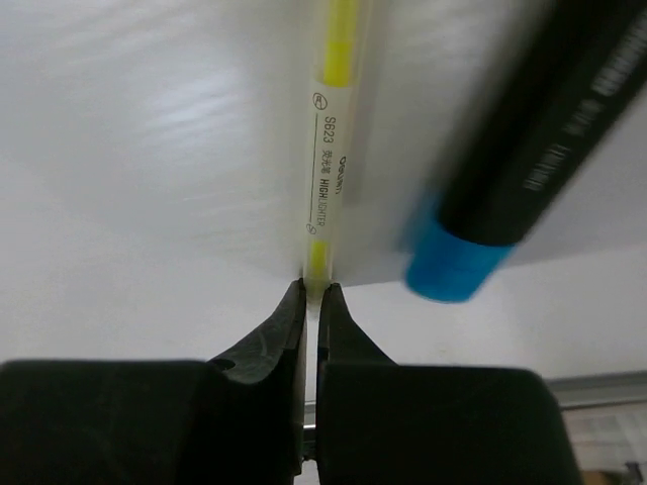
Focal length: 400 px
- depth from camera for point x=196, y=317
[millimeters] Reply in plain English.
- Point x=196, y=317 is at a depth of 181 millimeters.
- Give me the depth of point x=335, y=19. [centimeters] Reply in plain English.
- Measured from the camera, point x=335, y=19 is 8 centimeters away.
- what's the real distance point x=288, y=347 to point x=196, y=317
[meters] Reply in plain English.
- The vector from point x=288, y=347 to point x=196, y=317 has a length of 0.11 meters.
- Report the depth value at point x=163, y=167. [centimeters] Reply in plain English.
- Looking through the camera, point x=163, y=167 is about 11 centimeters away.
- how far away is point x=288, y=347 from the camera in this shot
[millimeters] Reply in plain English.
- The z-distance from the camera to point x=288, y=347 is 86 millimeters.
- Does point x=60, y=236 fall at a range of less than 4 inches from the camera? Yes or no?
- No.
